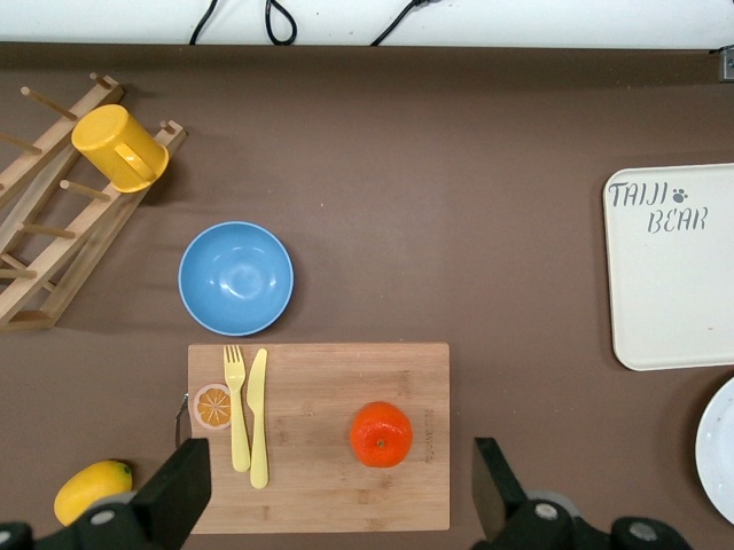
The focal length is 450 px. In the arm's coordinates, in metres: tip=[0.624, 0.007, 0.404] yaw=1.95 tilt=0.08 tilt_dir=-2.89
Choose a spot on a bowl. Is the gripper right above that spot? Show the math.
Bowl: pixel (235, 269)
Spot straight below the gripper: (360, 326)
Gap right in the picture: about -0.154 m
Gap up in the picture: about 0.075 m
Picture right, in the arm's axes = (cos(yaw), sin(yaw)) = (cos(1.95), sin(1.95)) = (-0.370, 0.929)
Picture up, in the arm's axes = (-sin(yaw), cos(yaw)) = (-0.929, -0.370)
Move = gap right * picture right + gap up * picture up = -0.154 * (-0.370, 0.929) + 0.075 * (-0.929, -0.370) = (-0.013, -0.171) m
New position = tip + move = (0.624, 0.007) + (-0.013, -0.171) = (0.611, -0.164) m
Length of the move = sqrt((-0.013)^2 + (-0.171)^2) = 0.171 m
Lined up (within 0.02 m)? 0.171 >= 0.02, so no
